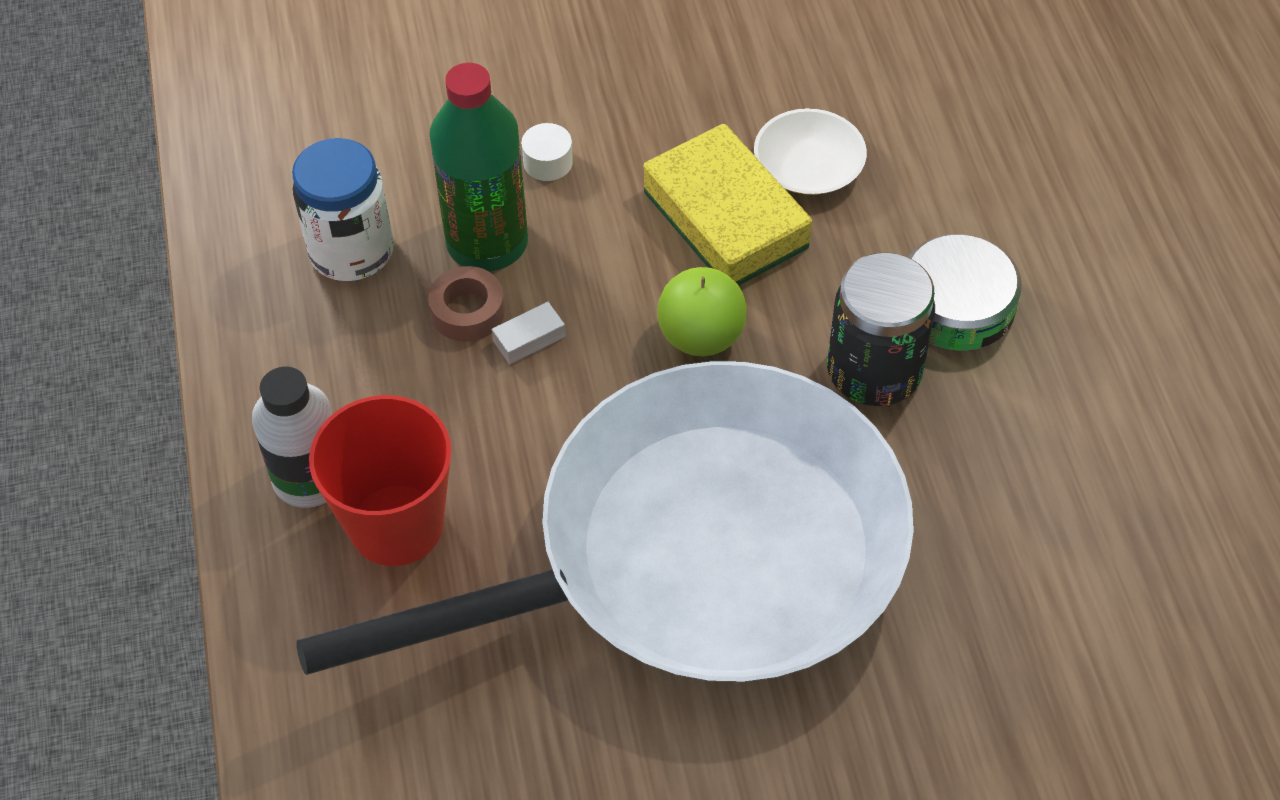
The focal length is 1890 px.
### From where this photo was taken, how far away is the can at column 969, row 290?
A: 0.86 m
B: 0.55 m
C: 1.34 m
C: 1.34 m

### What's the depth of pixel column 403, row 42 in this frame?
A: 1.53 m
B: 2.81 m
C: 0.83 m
A: 1.53 m

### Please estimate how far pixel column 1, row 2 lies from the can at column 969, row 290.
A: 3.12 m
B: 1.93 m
B: 1.93 m

